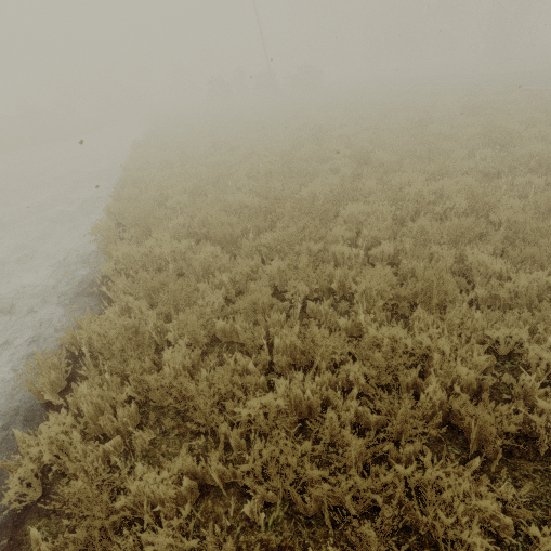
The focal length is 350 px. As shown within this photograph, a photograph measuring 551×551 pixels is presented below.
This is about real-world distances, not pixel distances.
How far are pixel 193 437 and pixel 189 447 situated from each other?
0.34 feet

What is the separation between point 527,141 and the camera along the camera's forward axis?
30.5 ft

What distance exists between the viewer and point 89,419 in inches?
133

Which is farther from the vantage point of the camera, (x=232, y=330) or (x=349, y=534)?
(x=232, y=330)

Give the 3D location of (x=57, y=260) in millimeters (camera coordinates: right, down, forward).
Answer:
(-5090, -354, 7739)

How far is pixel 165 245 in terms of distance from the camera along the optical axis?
231 inches

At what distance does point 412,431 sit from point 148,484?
2158 millimetres

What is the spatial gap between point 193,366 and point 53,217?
9.61 m

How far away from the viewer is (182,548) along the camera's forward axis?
2.51 meters

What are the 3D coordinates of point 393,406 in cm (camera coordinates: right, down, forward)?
(111, 125, 338)

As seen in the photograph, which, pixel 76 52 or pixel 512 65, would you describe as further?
pixel 76 52

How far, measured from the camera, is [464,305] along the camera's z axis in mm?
4516

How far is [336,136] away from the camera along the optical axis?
45.6 ft

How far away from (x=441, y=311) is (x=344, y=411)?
1.94 metres

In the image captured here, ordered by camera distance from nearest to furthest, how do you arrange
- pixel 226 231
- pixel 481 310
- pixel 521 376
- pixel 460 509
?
1. pixel 460 509
2. pixel 521 376
3. pixel 481 310
4. pixel 226 231

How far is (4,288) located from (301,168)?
25.9 ft

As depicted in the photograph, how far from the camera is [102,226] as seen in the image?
761cm

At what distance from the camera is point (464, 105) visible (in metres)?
14.5

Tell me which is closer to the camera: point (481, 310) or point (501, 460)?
point (501, 460)

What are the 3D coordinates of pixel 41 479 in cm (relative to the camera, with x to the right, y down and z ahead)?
(-223, 194, 314)

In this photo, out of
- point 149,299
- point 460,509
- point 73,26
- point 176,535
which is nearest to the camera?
point 460,509
